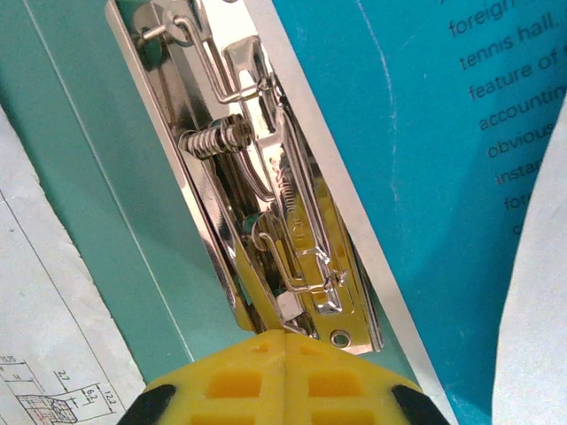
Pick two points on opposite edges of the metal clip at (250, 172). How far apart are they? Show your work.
True span ≈ 3.1 cm
Opposite edges: (186, 200), (309, 147)
Span in pixels = √((309 − 186)² + (200 − 147)²) = 134 px
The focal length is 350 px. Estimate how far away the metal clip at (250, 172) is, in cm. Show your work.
Depth = focal length × true span ÷ span in pixels = 350 × 3.1 ÷ 134 = 8.1 cm
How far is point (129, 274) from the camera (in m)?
0.097
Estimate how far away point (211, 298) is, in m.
0.097
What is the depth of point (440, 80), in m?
0.069
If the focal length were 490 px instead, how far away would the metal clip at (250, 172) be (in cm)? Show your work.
Depth = focal length × true span ÷ span in pixels = 490 × 3.1 ÷ 134 = 11.3 cm
